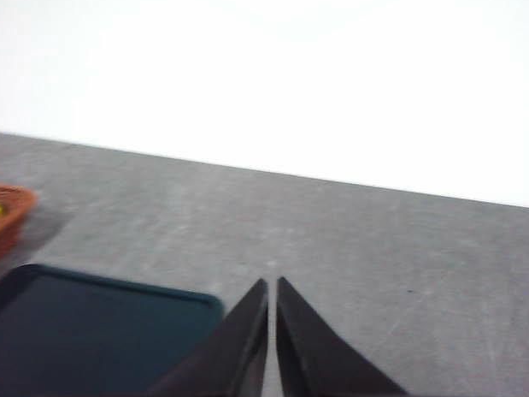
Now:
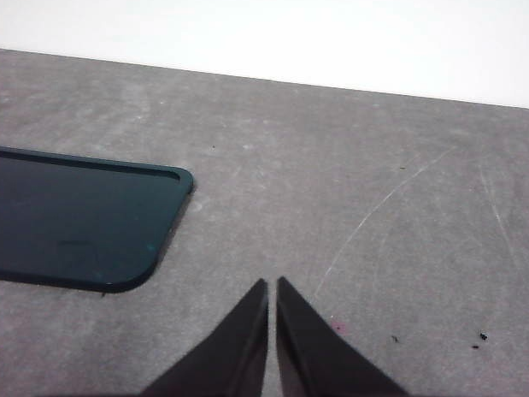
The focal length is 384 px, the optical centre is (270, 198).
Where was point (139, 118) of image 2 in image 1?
[181, 229]
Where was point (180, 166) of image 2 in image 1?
[212, 290]
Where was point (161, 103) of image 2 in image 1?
[201, 209]
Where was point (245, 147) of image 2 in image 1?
[270, 264]
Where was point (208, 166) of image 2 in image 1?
[237, 288]
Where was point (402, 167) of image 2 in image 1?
[409, 290]
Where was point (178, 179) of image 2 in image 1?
[209, 307]
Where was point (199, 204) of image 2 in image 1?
hidden
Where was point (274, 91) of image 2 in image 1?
[299, 190]
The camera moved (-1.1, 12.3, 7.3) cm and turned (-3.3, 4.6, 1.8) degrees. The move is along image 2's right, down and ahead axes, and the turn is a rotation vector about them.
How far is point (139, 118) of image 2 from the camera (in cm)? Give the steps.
In image 1: (181, 229)
Lens distortion: small
Without the rotation = (181, 229) rotated by (3.3, -4.6, -1.8) degrees = (149, 211)
Shift in y = 211 − 118 = 93 px
Pixels from centre = 211 − 198 = 13 px
Depth = (focal length × move down − pixels from centre × move ahead) / shift = (384 × 12.3 − 13 × 7.3) / 93 = (4723.2 − 94.9) / 93 = 4628.3 / 93 = 49.8 cm
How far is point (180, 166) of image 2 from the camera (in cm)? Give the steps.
In image 1: (212, 290)
Lens distortion: small
Without the rotation = (212, 290) rotated by (3.3, -4.6, -1.8) degrees = (184, 270)
Shift in y = 270 − 166 = 104 px
Pixels from centre = 270 − 198 = 72 px
Depth = (focal length × move down − pixels from centre × move ahead) / shift = (384 × 12.3 − 72 × 7.3) / 104 = (4723.2 − 525.6) / 104 = 4197.6 / 104 = 40.4 cm
